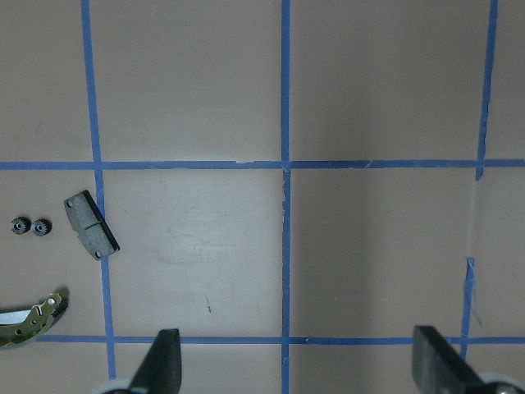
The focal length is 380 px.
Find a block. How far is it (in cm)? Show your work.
Pixel: (90, 235)
Opposite edges: (73, 196), (107, 257)
Size in pixels = sqrt((107 - 73)^2 + (257 - 196)^2) = 70 px
Real size: about 8.9 cm
Distance = focal length * real size / size in pixels = 380 * 8.9 / 70 = 48.3 cm
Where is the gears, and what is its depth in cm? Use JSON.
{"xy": [29, 226], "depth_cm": 49.9}
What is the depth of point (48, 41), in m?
0.463
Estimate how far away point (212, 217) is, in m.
0.494
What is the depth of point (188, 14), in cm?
45.5
